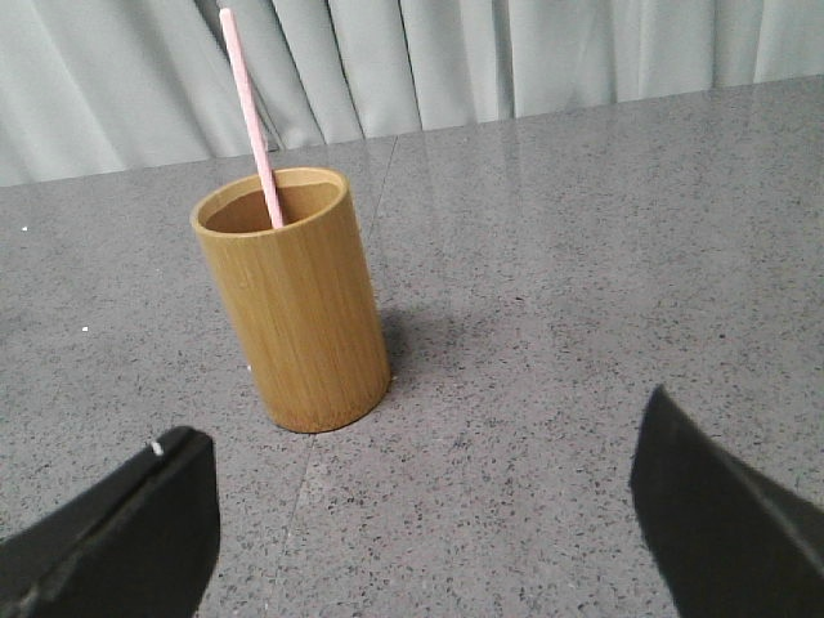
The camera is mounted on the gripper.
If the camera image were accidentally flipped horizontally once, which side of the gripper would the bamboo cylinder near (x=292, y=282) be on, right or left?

right

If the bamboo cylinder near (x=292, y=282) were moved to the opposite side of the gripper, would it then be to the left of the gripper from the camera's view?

no

